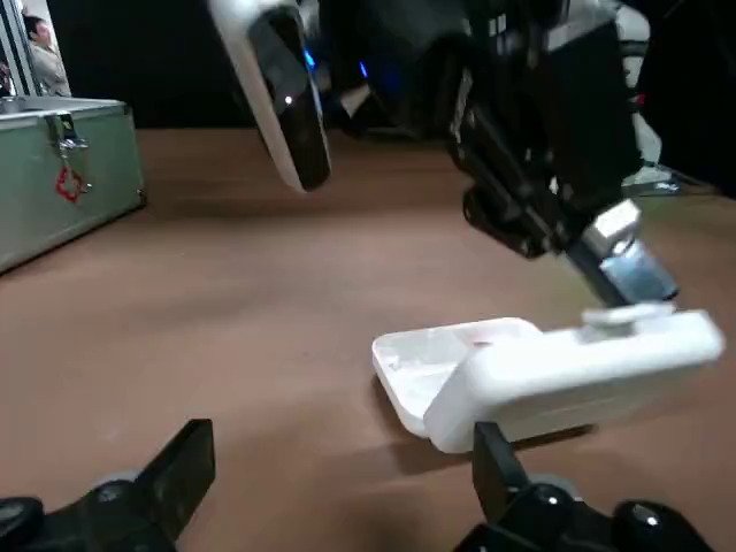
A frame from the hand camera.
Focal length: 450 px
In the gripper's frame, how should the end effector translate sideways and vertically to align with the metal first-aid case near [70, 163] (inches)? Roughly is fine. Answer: left: 11 in, up: 5 in
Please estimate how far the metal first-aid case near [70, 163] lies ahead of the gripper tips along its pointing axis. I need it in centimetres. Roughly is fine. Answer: 28 cm
